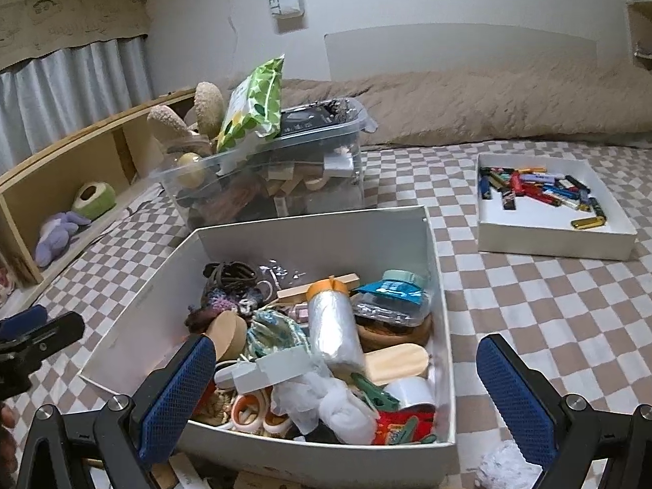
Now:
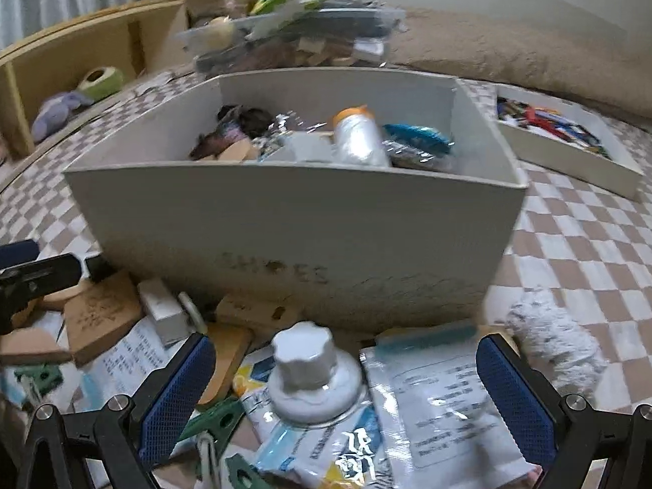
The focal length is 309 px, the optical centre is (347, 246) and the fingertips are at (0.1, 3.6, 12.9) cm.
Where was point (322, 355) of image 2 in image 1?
out of view
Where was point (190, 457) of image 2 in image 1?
out of view
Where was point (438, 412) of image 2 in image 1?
out of view
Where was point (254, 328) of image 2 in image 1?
out of view
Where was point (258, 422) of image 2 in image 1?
out of view
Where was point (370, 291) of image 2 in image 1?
[348, 482]
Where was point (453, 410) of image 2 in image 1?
out of view
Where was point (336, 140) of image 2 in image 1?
[310, 330]
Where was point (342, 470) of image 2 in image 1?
out of view
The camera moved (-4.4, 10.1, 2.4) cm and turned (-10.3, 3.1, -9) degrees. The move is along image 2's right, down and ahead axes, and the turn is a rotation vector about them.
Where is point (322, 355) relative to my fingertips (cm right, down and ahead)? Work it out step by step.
Match in image 1: out of view, so can't triangulate
Estimated depth ≈ 13.2 cm
Right of the camera ≈ -1.1 cm
Down from the camera ≈ 4.9 cm
Offset = (right, down, depth) - fingertips = (-1.1, 4.9, 13.2) - (0.1, 3.6, 12.9) = (-1.2, 1.3, 0.3) cm
Is that point where the fingertips would close? maybe
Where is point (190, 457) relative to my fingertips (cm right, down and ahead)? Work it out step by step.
Match in image 1: out of view, so can't triangulate
Estimated depth ≈ 12.3 cm
Right of the camera ≈ -8.5 cm
Down from the camera ≈ 11.4 cm
Offset = (right, down, depth) - fingertips = (-8.5, 11.4, 12.3) - (0.1, 3.6, 12.9) = (-8.6, 7.8, -0.6) cm
Is that point where the fingertips would close? no
